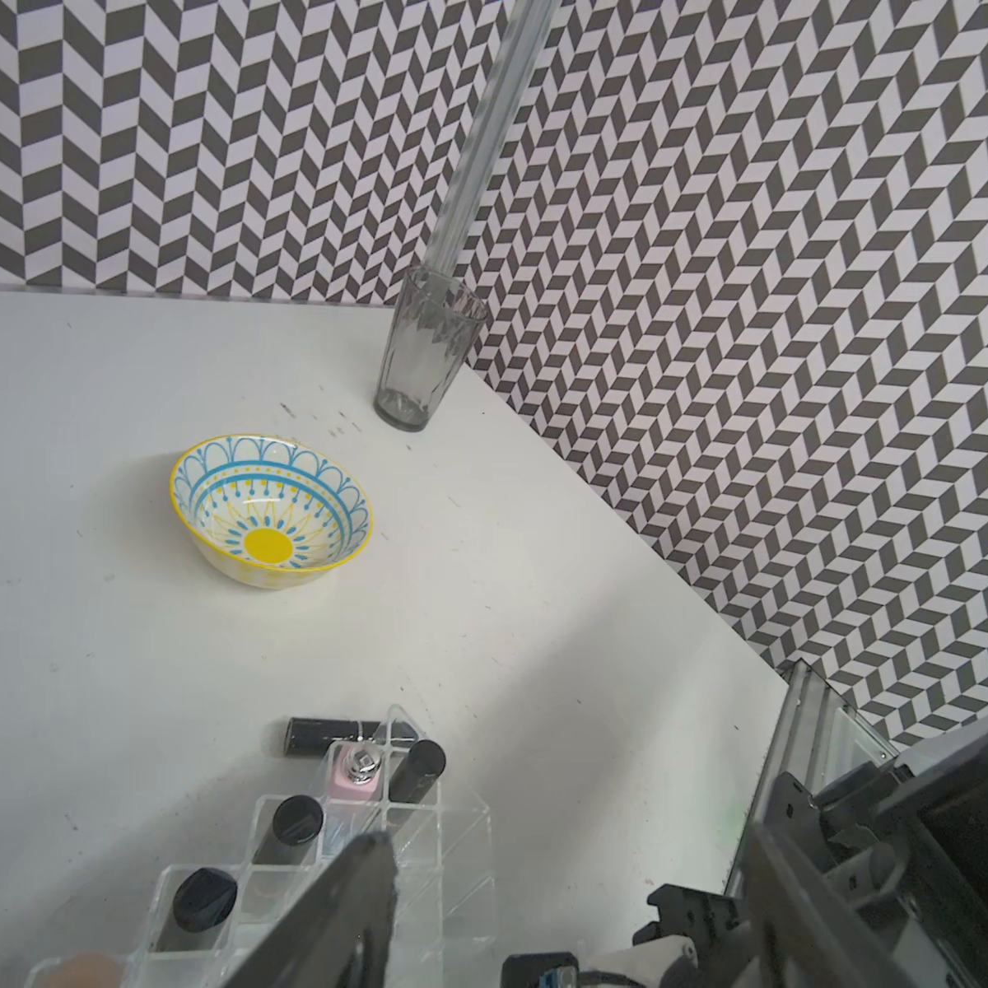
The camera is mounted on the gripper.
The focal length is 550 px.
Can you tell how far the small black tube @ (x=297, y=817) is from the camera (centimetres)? 23 cm, roughly.
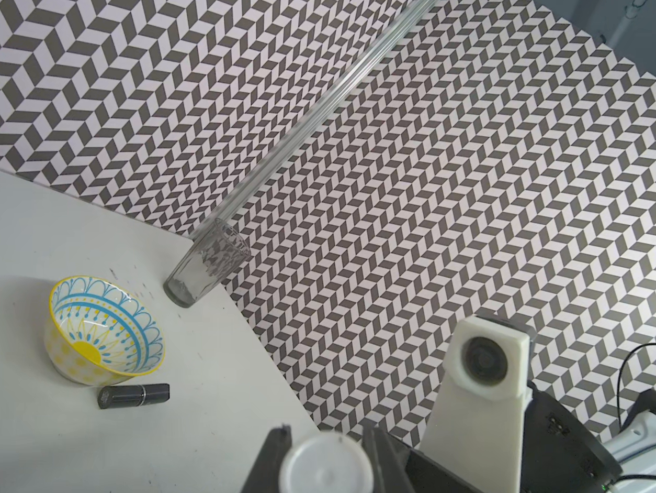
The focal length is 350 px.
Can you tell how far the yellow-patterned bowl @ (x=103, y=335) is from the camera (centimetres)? 39 cm, roughly.
